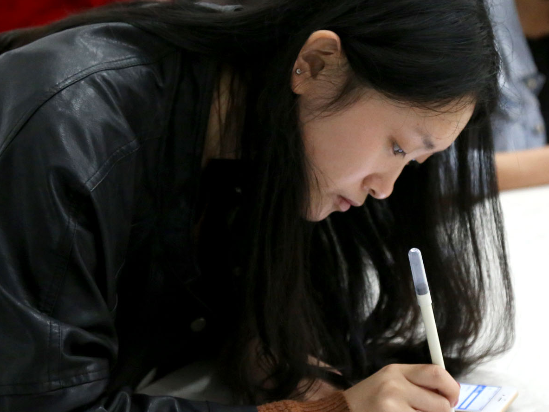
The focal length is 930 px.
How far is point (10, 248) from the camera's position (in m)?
0.80

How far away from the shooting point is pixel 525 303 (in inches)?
49.4

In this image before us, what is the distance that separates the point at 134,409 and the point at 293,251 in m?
0.23

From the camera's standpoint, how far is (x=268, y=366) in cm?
104

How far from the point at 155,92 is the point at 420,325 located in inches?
17.1

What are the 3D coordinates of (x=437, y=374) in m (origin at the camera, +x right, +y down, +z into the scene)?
(0.16, 0.16, 0.88)

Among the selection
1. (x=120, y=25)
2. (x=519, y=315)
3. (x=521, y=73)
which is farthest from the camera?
(x=521, y=73)

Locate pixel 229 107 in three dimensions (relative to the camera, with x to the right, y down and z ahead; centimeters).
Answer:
(-5, -10, 99)

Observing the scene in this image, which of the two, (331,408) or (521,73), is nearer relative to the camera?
(331,408)

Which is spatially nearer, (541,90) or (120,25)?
(120,25)

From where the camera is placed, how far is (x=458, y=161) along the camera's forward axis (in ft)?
3.55

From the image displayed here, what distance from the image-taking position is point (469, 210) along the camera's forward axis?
109 centimetres

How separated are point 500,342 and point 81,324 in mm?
529

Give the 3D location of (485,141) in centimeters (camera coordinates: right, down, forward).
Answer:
(25, -8, 109)

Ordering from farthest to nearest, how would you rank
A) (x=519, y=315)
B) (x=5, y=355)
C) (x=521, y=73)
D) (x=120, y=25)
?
(x=521, y=73) → (x=519, y=315) → (x=120, y=25) → (x=5, y=355)

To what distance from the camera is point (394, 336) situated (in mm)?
1115

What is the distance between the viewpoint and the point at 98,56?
912 mm

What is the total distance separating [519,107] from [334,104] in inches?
42.3

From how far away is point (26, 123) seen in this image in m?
0.84

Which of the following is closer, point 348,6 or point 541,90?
point 348,6

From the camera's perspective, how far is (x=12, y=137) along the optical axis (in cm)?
84

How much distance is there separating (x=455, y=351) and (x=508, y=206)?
25.0 inches

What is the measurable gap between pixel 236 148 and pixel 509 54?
0.80m
